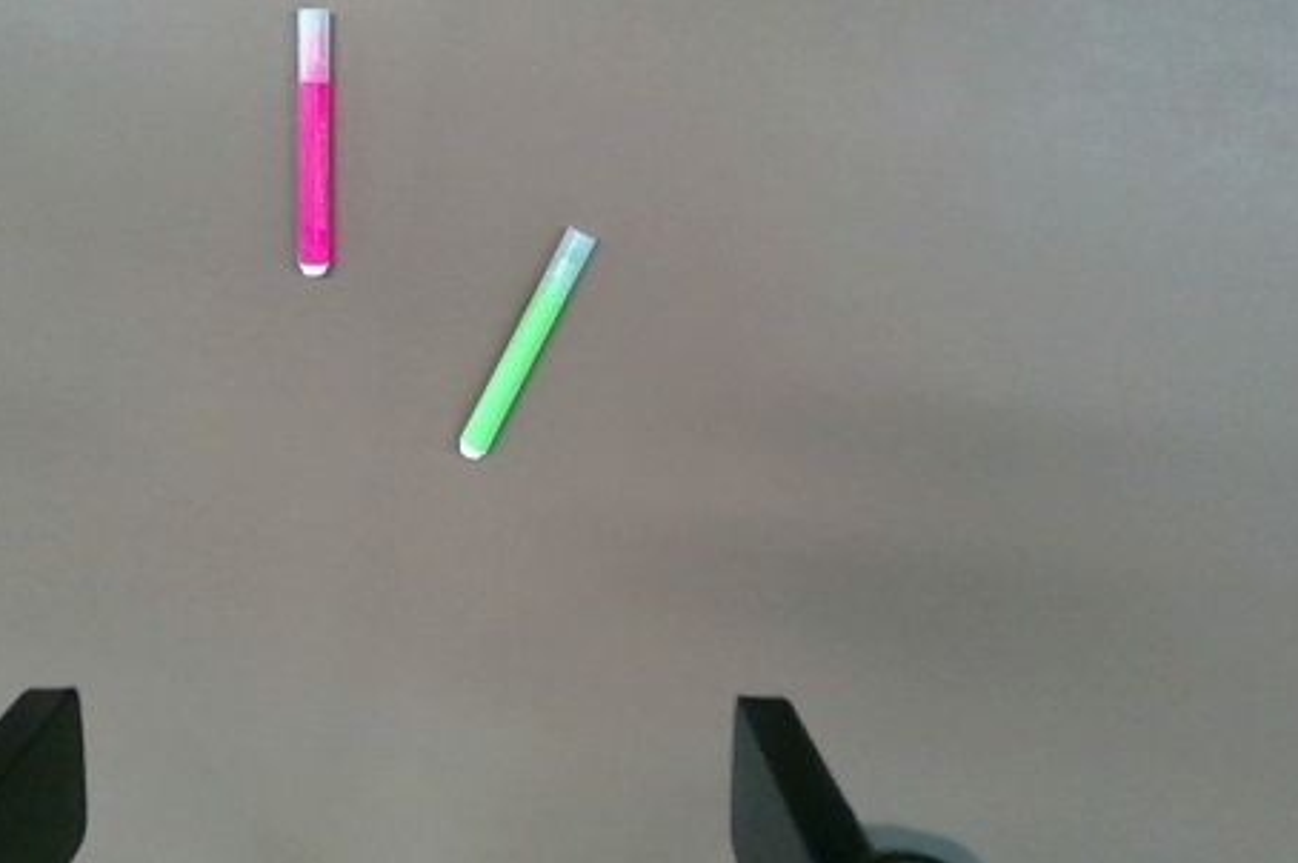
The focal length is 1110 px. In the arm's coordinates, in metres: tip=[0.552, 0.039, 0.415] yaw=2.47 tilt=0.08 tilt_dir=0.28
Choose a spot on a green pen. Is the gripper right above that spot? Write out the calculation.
Green pen: pixel (564, 267)
Where the gripper would land: (499, 293)
Gap right in the picture ~ 0.033 m
Gap up in the picture ~ 0.015 m
Picture right, in the arm's axes = (cos(yaw), sin(yaw)) = (cos(2.47), sin(2.47)) = (-0.783, 0.622)
Picture up, in the arm's axes = (-sin(yaw), cos(yaw)) = (-0.622, -0.783)
Move = gap right * picture right + gap up * picture up = 0.033 * (-0.783, 0.622) + 0.015 * (-0.622, -0.783) = (-0.035, 0.009) m
New position = tip + move = (0.552, 0.039) + (-0.035, 0.009) = (0.517, 0.048) m
Length of the move = sqrt((-0.035)**2 + 0.009**2) = 0.036 m
Lined up (within 0.02 m)? 0.036 >= 0.02, so no
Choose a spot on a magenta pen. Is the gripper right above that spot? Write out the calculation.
Magenta pen: pixel (310, 24)
Where the gripper would land: (499, 293)
Gap right in the picture ~ -0.091 m
Gap up in the picture ~ 0.136 m
Picture right, in the arm's axes = (cos(yaw), sin(yaw)) = (cos(2.47), sin(2.47)) = (-0.783, 0.622)
Picture up, in the arm's axes = (-sin(yaw), cos(yaw)) = (-0.622, -0.783)
Move = gap right * picture right + gap up * picture up = -0.091 * (-0.783, 0.622) + 0.136 * (-0.622, -0.783) = (-0.013, -0.163) m
New position = tip + move = (0.552, 0.039) + (-0.013, -0.163) = (0.539, -0.124) m
Length of the move = sqrt((-0.013)**2 + (-0.163)**2) = 0.164 m
Lined up (within 0.02 m)? 0.164 >= 0.02, so no
